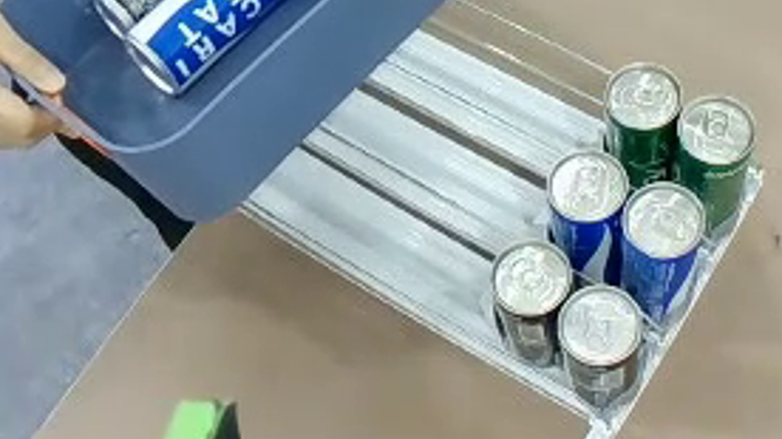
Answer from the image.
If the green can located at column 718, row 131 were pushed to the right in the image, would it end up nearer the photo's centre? no
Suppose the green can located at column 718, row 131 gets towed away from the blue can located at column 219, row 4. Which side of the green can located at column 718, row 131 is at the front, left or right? right
